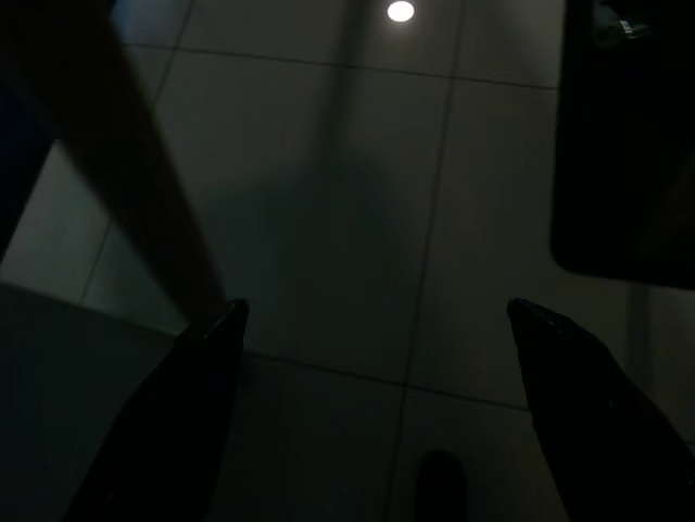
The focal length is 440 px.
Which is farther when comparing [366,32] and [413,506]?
[366,32]

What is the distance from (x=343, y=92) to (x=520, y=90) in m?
0.340

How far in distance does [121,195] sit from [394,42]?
0.775 meters

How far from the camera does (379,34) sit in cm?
87.8

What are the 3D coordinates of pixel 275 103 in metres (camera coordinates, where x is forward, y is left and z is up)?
(0.854, 0.141, 0.313)

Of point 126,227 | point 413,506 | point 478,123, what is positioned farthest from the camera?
point 478,123

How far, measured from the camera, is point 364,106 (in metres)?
0.840

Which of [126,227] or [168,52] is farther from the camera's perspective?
[168,52]

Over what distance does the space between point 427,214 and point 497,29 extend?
0.425 meters

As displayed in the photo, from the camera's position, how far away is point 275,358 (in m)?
0.707

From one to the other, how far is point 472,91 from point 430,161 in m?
0.171

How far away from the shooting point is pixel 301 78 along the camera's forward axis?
0.864 m

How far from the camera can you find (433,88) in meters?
0.839

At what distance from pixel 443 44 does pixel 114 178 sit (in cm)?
80.4

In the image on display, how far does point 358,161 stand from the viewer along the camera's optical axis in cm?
81.2

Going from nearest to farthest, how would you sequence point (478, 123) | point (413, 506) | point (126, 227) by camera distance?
point (126, 227) → point (413, 506) → point (478, 123)

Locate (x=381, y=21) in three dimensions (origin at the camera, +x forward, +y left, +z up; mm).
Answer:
(885, -72, 496)

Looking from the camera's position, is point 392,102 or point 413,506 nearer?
point 413,506

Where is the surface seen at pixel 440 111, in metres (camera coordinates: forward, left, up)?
(0.826, -0.179, 0.289)

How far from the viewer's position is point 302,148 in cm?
82.7

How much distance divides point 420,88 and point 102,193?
28.53 inches

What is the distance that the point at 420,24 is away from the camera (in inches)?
34.53

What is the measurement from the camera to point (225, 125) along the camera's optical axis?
33.32 inches
